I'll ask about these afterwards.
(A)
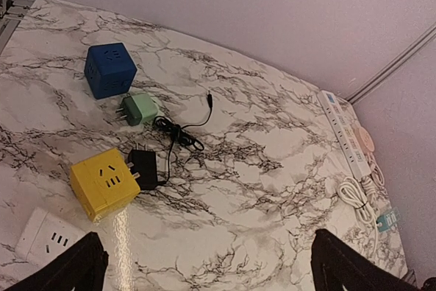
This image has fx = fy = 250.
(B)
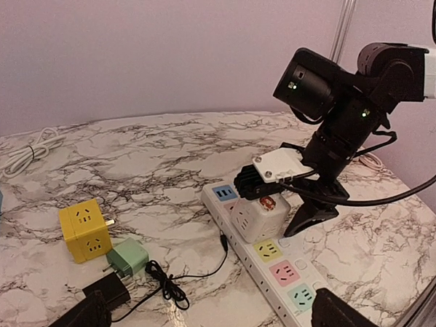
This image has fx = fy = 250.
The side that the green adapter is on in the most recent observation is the left.
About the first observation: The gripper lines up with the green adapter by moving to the left.
